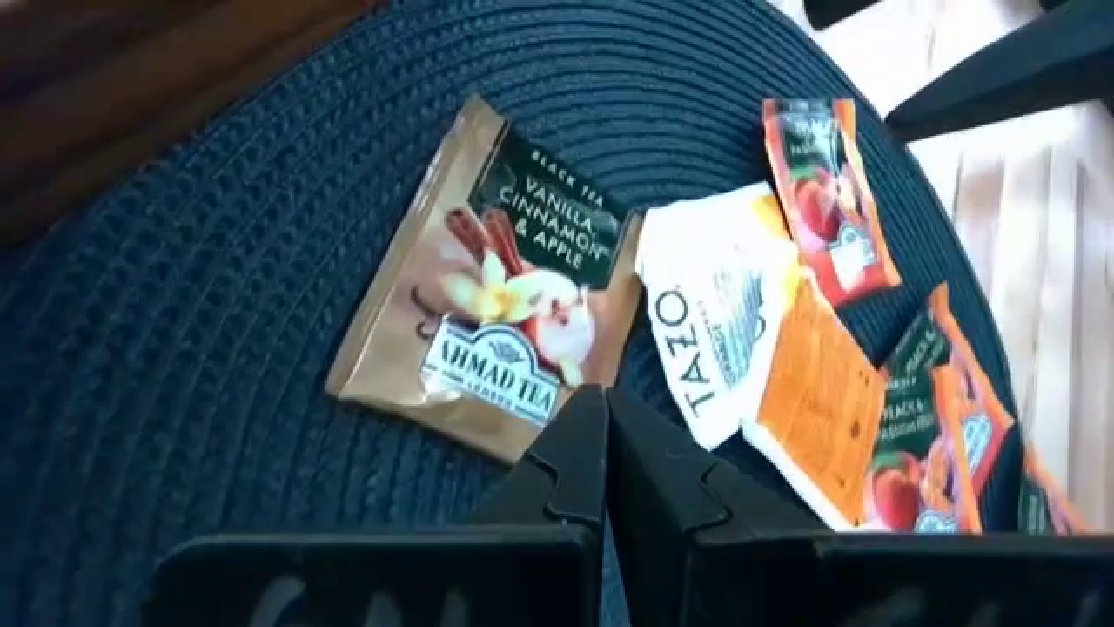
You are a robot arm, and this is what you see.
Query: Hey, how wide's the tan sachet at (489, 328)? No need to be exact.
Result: Somewhere near 63 millimetres.
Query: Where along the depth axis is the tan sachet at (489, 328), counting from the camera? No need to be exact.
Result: About 128 millimetres from the camera.
